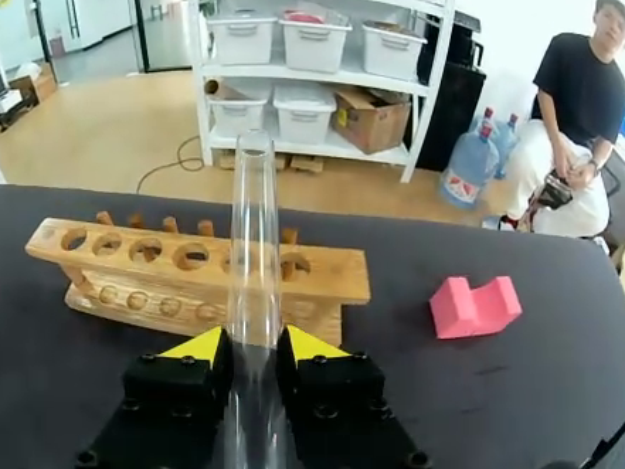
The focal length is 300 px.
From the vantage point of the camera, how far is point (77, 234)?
0.167m

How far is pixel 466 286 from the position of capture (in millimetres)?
235

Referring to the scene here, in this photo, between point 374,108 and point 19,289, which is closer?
point 19,289

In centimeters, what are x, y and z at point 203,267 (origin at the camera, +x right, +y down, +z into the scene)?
(-6.2, 1.9, 16.3)

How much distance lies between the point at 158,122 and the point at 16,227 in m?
2.018

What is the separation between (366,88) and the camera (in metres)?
1.466

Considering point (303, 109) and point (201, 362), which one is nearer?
point (201, 362)

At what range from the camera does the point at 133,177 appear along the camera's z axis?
1479mm

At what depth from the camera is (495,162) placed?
133.8cm

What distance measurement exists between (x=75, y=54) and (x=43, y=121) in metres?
2.057

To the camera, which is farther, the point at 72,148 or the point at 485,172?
the point at 72,148

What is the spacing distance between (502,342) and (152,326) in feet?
1.059

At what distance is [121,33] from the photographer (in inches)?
126.65

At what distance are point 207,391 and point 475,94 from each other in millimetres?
1844

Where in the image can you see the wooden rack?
(184, 278)

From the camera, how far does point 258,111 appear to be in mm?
1376

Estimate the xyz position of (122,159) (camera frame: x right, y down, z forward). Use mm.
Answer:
(-1190, -477, 1583)

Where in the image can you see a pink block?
(474, 305)

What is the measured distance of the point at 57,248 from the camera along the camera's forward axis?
0.493ft

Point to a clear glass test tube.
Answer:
[251, 217]
